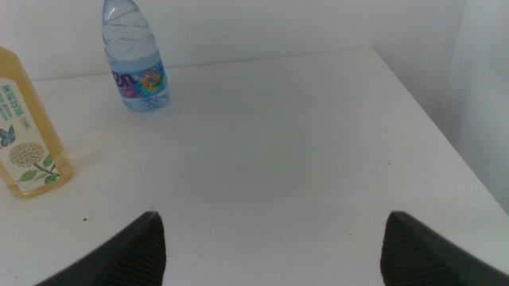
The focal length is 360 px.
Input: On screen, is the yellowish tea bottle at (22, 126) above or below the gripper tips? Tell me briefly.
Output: In the photo, the yellowish tea bottle at (22, 126) is above the gripper tips.
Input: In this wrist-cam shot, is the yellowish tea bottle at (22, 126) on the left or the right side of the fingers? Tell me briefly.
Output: Should be left.
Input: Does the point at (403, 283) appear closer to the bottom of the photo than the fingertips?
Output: Yes.
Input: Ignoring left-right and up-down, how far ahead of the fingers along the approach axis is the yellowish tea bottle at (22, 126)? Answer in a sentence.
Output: The yellowish tea bottle at (22, 126) is 9 in ahead.
